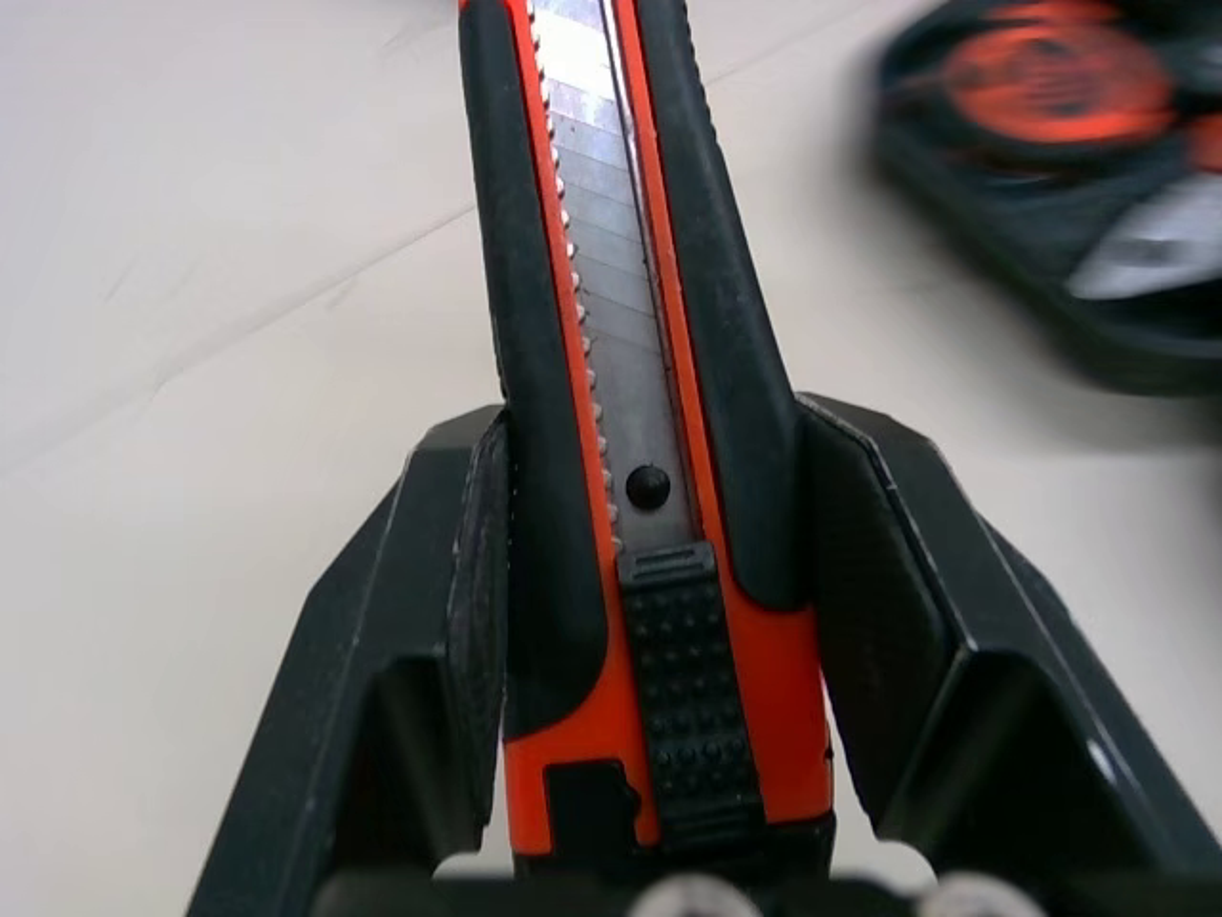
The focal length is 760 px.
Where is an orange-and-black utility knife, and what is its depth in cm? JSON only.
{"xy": [669, 726], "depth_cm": 7.9}
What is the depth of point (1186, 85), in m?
0.218
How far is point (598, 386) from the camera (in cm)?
8.9
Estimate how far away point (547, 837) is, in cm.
7.8
